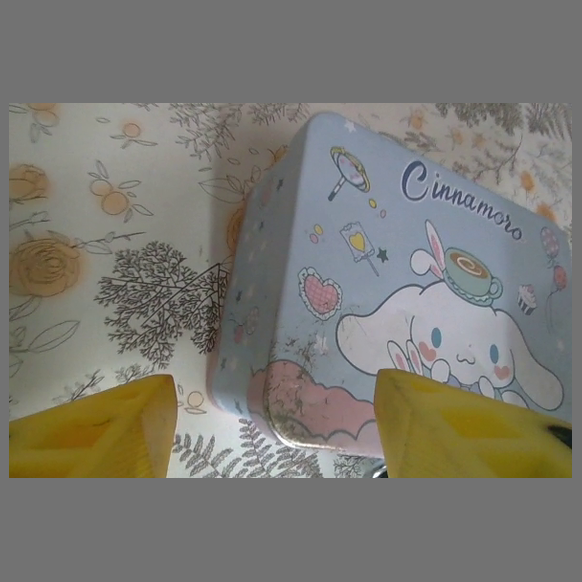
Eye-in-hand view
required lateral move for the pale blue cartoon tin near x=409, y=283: right
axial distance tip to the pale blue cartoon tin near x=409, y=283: 6.1 cm
